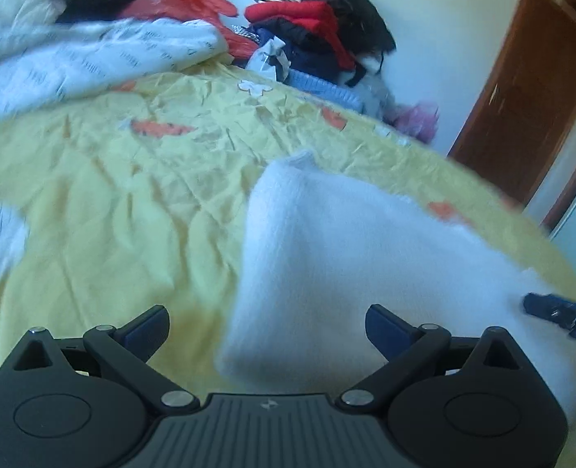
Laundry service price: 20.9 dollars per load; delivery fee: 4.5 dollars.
**Question:** How far from the camera would you say the rumpled white printed quilt seen at x=66, y=64 is? [millimetres]
**Answer:** 272 mm

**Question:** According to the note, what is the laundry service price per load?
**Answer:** 20.9 dollars per load

**Question:** whether the yellow flowered bedspread seen at x=116, y=216 is farther from the viewer than the spot seen at x=415, y=122
(Y/N)
**Answer:** N

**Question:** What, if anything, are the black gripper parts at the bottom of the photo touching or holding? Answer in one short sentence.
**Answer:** They seem to be at the near edge of a pale lilac piece of fabric, but it isn't clear that they are gripping it.

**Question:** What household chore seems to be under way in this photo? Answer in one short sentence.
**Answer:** Someone or something seems to be folding laundry.

**Question:** Pixel x=214, y=363 and pixel x=494, y=342: which one is nearer to the camera?
**Answer:** pixel x=494, y=342

**Question:** What's the depth of pixel x=26, y=128 in this frame? [millimetres]
**Answer:** 214 mm

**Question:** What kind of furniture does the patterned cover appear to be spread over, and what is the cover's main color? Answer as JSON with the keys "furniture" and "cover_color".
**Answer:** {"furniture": "bed", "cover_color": "yellow"}

